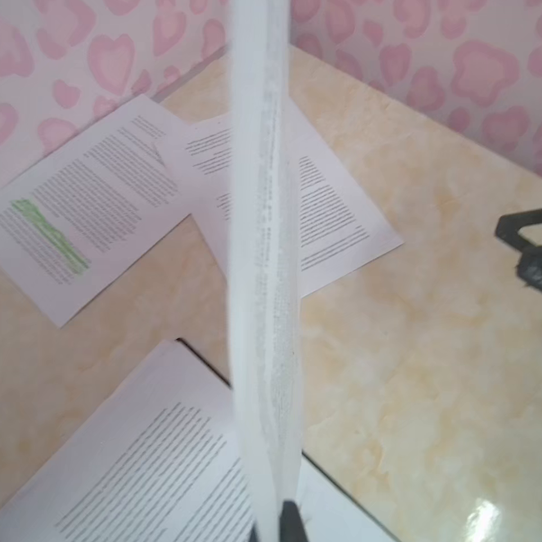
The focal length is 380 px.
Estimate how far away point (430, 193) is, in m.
0.488
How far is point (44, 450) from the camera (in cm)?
35.1
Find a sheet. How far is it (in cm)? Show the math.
Location: (81, 215)
Edge pixels: (7, 274), (182, 122)
Size in the image = sqrt((182 - 7)^2 + (274 - 122)^2) = 232 px
Physical size: about 29.2 cm
Depth = focal length * physical size / size in the image = 380 * 29.2 / 232 = 47.8 cm
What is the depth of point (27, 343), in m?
0.396
